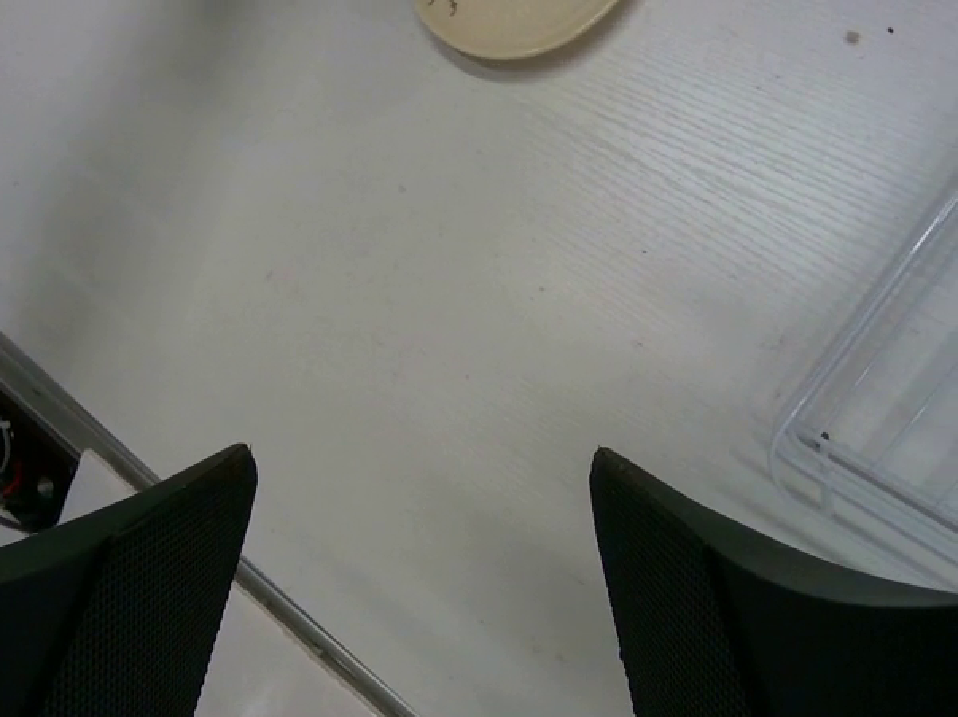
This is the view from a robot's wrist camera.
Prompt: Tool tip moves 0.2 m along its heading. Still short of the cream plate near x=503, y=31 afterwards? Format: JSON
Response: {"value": true}

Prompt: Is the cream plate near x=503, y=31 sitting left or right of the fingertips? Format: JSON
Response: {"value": "right"}

